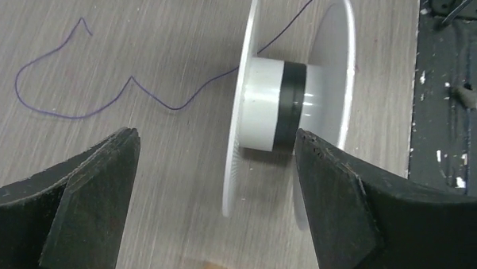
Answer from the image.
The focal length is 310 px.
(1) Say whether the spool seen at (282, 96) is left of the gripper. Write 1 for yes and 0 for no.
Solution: 0
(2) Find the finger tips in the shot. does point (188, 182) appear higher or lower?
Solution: lower
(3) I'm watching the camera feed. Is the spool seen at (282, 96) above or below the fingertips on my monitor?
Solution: above
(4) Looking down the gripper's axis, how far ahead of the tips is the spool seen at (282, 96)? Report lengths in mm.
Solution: 75 millimeters
